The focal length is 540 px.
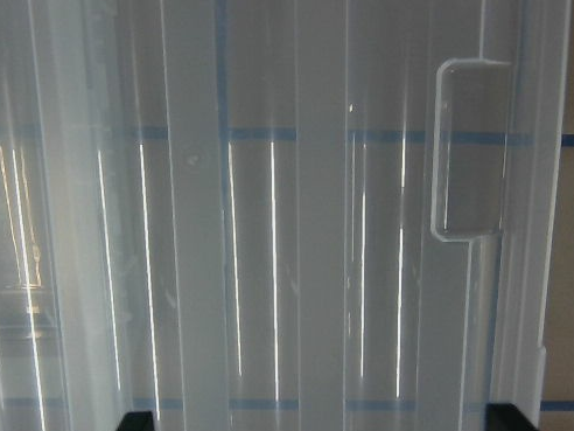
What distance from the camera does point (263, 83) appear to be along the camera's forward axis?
1.420 feet

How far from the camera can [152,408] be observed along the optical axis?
1.558ft

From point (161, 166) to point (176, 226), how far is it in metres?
0.051

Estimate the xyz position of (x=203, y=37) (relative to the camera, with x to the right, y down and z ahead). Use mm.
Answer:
(-65, -138, 424)

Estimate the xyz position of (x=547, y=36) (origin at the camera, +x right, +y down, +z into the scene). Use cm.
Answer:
(11.9, -8.1, 25.0)

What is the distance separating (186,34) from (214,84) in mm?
43

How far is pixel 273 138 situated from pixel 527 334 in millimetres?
248

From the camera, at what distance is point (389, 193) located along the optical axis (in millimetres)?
454

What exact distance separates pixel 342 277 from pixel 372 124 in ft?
0.430

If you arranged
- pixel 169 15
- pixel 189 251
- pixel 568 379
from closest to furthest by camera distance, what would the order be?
pixel 169 15, pixel 189 251, pixel 568 379

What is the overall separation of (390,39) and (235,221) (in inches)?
7.52

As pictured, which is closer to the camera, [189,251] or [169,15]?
[169,15]

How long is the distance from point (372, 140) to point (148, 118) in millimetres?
181

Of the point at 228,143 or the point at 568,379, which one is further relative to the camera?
the point at 568,379

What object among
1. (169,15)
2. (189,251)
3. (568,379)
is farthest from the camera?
(568,379)

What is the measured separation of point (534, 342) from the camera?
0.268 m

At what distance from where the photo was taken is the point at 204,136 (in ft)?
1.439

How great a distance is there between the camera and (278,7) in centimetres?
42.2

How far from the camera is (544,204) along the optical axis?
0.254m

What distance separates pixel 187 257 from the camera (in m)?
0.457

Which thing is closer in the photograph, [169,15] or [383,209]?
[169,15]

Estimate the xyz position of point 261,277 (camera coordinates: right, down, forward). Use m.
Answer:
(-0.022, 0.053, 0.464)

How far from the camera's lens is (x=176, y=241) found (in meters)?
0.453
